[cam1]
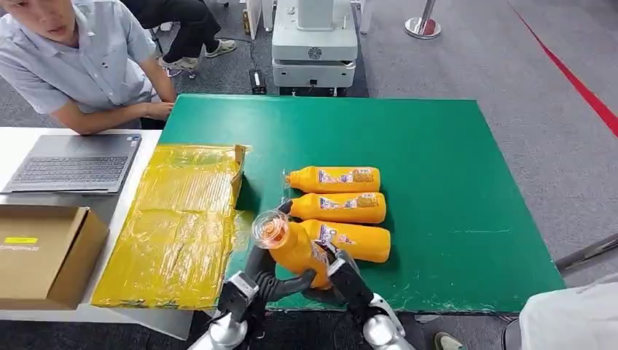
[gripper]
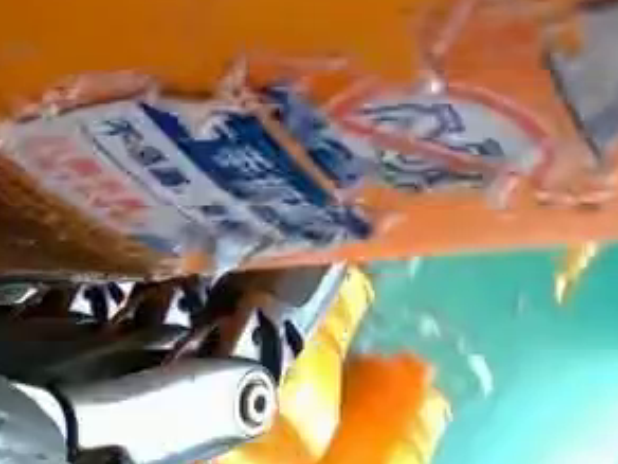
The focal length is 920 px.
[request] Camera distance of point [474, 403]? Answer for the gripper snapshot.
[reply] 54.6 cm
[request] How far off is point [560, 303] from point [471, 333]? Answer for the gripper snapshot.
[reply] 9.6 cm
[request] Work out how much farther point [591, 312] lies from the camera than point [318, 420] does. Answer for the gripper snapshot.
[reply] 31.2 cm
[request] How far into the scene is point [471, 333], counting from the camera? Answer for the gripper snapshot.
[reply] 52.0 cm
